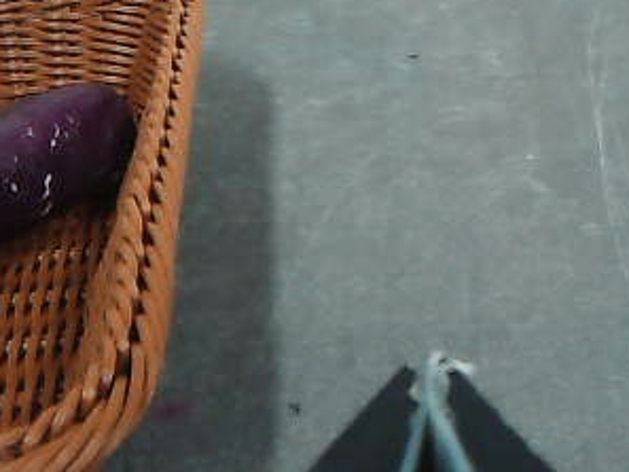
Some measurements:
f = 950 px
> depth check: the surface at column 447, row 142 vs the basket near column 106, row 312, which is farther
The surface at column 447, row 142.
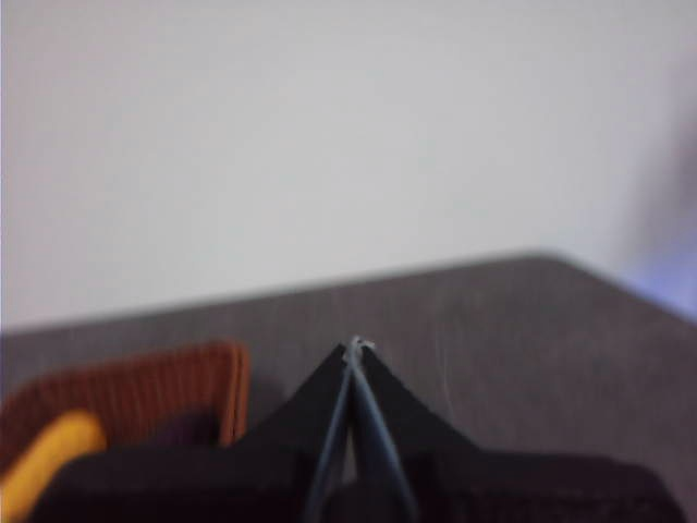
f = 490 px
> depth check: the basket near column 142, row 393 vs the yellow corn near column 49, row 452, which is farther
The basket.
